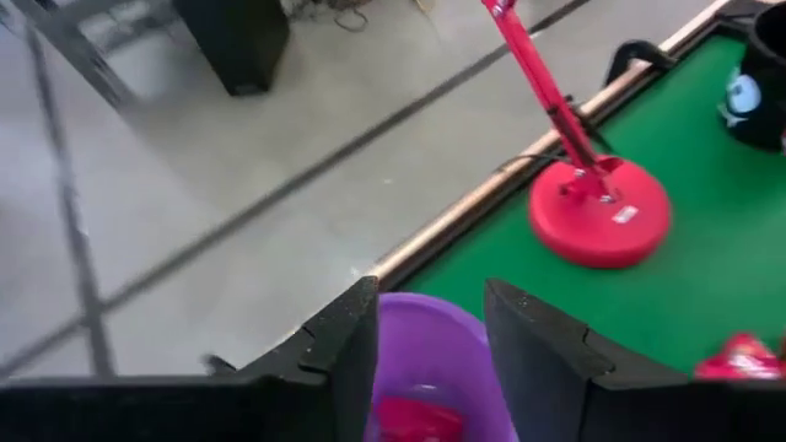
The red candy bag at (x=746, y=361) is located 15.6 in from the end effector's fingertips.
The purple bucket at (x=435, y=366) is positioned to the gripper's right.
Ignoring sideways offset, the purple bucket is ahead of the fingertips along the tool axis by 7.6 in.
